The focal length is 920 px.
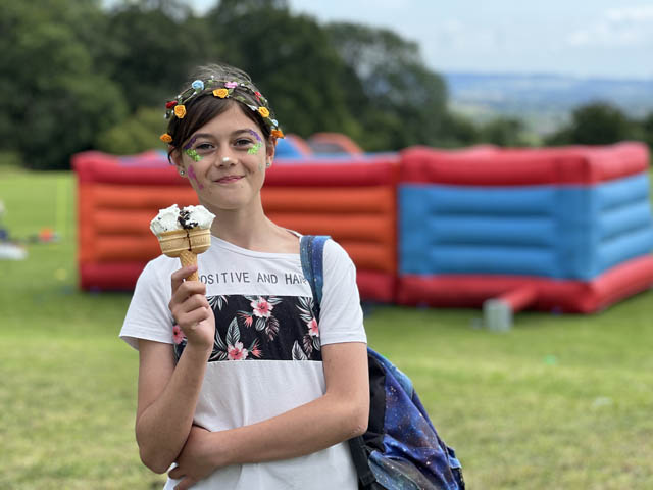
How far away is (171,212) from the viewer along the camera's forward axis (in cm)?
162

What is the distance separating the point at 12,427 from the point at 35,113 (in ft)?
130

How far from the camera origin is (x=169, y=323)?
1.74 metres

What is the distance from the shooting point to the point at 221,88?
1771mm

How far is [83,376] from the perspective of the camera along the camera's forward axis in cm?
545

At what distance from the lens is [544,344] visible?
697 cm

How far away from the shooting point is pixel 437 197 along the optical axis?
27.5 feet

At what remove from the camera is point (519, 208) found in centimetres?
815

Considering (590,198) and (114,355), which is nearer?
(114,355)

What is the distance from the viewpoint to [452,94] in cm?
7044

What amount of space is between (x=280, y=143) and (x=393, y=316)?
247cm

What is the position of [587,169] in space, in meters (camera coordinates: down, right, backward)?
(-0.64, 2.23, -7.84)

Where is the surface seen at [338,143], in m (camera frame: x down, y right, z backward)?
(-1.45, 0.17, -13.16)

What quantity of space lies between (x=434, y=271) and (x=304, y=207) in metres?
1.37

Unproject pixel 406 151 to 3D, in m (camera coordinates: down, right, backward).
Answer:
(-0.87, 0.75, -8.60)

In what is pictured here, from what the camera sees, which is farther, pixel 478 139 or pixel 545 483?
pixel 478 139

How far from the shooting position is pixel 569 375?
17.5 feet

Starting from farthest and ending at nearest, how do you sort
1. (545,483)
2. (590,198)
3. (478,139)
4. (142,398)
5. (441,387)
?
(478,139) → (590,198) → (441,387) → (545,483) → (142,398)

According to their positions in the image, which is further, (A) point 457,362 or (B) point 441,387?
(A) point 457,362

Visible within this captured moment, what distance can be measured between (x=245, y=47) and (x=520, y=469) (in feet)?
168

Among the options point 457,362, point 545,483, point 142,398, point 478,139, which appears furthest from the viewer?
point 478,139

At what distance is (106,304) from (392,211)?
9.52ft

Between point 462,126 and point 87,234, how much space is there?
187 ft
